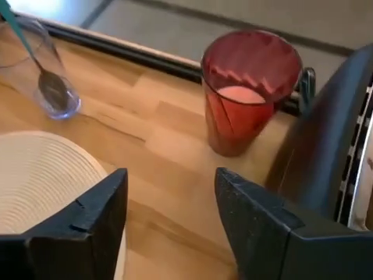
1. How far up or down in the gripper frame must the TCP shift to be aligned with the teal-handled spoon at (22, 42), in centimetres?
In the gripper frame, the teal-handled spoon at (22, 42)'s up/down displacement from the approach line is 5.9 centimeters up.
2. How far to go forward till I'm level with the teal-handled spoon at (22, 42), in centimetres?
Only counting the approach direction, the teal-handled spoon at (22, 42) is forward of the fingertip plane by 26.2 centimeters.
3. In which lateral direction, left or right, does the teal-handled spoon at (22, 42) sit relative to the gripper?
With respect to the fingers, the teal-handled spoon at (22, 42) is located on the left.
